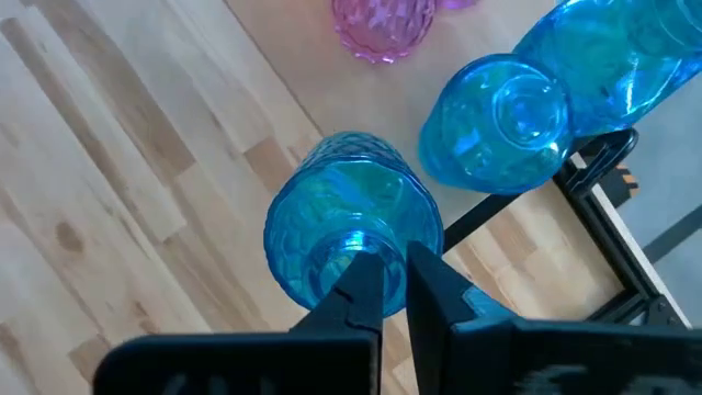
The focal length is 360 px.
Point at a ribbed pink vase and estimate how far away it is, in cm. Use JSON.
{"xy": [381, 25], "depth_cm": 20.9}
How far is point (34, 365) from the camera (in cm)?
36.1
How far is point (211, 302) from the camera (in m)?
0.377
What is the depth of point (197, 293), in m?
0.376
